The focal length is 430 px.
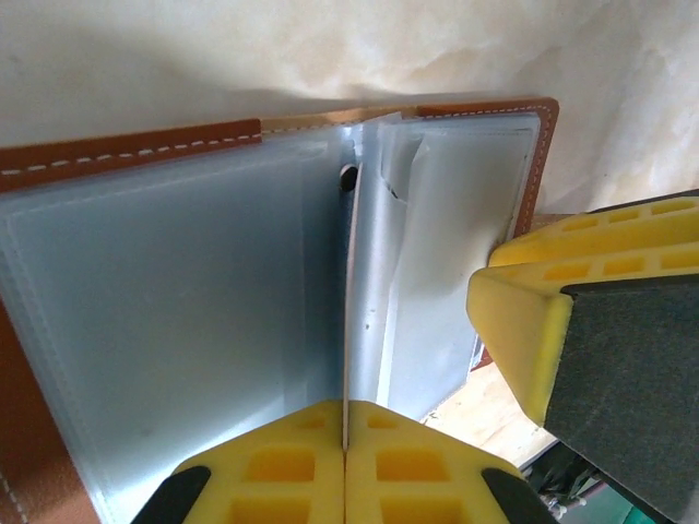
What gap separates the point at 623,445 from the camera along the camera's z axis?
93 millimetres

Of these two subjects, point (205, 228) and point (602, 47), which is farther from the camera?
point (602, 47)

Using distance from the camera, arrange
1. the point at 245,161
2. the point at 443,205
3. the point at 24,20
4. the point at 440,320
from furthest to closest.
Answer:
the point at 440,320 > the point at 443,205 > the point at 245,161 > the point at 24,20

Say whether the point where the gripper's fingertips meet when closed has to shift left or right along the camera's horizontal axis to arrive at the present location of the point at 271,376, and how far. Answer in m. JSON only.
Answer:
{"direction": "left", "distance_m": 0.018}

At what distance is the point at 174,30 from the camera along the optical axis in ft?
0.23

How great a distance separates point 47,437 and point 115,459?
0.01 metres

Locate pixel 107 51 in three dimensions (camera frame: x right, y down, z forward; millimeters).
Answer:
(-38, -34, 68)

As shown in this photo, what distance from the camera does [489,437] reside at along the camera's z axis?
0.23 m

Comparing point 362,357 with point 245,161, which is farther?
point 362,357

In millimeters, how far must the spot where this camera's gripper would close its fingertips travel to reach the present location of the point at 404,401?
53

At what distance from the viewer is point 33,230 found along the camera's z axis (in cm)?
6.7

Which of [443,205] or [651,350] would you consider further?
[443,205]

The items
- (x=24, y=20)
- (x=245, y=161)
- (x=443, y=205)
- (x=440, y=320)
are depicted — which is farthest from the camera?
(x=440, y=320)

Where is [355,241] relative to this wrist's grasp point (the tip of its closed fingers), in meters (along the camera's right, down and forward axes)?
(0.002, -0.040, 0.009)

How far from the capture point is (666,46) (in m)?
0.16

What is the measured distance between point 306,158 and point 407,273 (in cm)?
4.4

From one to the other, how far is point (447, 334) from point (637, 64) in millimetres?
120

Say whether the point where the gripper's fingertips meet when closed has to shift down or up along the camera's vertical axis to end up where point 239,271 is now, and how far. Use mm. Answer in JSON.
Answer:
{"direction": "up", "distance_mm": 33}

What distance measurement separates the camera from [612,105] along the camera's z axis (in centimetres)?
15.5

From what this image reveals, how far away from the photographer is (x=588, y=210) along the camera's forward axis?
18.0cm

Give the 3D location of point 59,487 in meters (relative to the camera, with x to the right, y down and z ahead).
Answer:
(-0.055, 0.043, 0.082)

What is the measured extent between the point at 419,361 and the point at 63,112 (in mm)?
113

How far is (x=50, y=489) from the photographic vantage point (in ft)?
0.27

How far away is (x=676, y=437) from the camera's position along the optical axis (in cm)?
8.6

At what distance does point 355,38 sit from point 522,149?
0.211 ft

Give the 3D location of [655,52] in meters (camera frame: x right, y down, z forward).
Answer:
(0.115, -0.078, 0.156)

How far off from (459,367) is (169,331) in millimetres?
109
